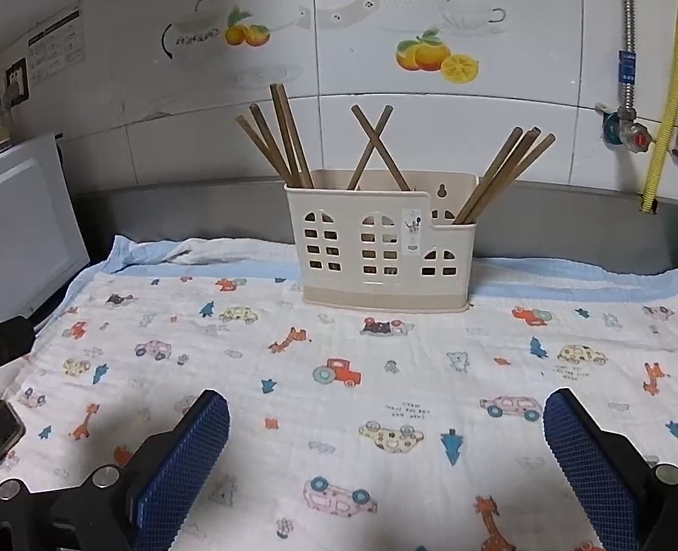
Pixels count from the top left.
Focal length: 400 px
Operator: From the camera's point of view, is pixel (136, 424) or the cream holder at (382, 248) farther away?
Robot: cream holder at (382, 248)
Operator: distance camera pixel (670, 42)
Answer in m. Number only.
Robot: 0.303
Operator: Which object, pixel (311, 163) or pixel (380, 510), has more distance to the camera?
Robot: pixel (311, 163)
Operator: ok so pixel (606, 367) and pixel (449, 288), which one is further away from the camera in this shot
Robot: pixel (449, 288)
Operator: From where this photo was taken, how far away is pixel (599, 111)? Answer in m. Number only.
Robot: 0.392
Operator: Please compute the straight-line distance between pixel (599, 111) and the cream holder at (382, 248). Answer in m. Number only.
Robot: 0.337
